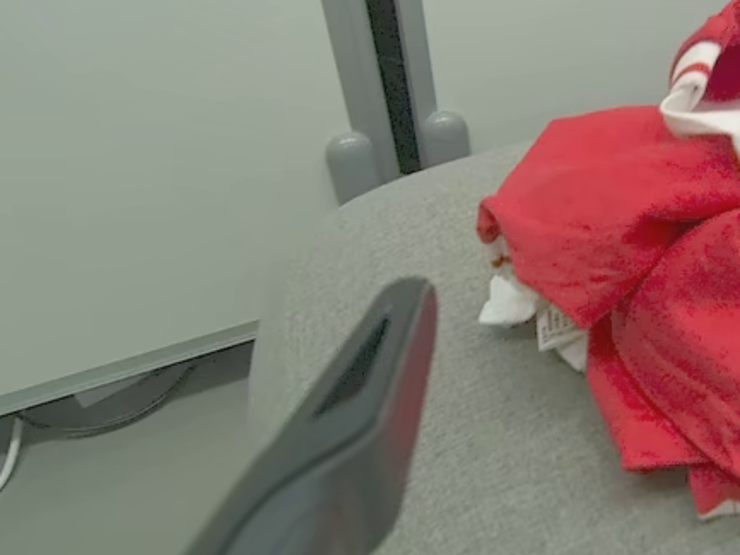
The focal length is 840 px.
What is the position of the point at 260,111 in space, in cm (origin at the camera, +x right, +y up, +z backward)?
(-8.1, 12.8, -68.8)

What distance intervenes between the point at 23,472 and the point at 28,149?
1.029 ft

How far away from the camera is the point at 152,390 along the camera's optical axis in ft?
2.85

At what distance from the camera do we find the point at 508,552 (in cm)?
24.6

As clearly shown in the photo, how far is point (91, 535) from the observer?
2.496 ft

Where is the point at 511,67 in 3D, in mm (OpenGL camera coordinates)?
(117, 179, -703)

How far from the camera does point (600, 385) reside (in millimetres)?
250

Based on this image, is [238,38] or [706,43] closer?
[706,43]

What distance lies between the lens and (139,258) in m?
0.74

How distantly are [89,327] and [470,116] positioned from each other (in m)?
0.36

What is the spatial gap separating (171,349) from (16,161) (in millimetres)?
208

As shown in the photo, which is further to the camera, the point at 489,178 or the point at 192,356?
the point at 192,356

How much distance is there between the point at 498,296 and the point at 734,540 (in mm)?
133

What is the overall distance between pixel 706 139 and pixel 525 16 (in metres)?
0.49

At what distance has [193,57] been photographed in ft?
2.15

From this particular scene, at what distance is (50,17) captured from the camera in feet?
2.04

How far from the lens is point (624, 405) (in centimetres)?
24.0

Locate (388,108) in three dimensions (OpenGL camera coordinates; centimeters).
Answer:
(1.6, 14.3, -72.3)

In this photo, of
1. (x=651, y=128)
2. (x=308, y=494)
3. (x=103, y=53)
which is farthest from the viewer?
(x=103, y=53)

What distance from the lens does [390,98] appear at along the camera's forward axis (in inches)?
28.31

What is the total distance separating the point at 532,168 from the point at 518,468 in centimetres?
9.7

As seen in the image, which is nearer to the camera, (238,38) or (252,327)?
(238,38)

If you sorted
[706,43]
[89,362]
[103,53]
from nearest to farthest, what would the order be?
[706,43] < [103,53] < [89,362]
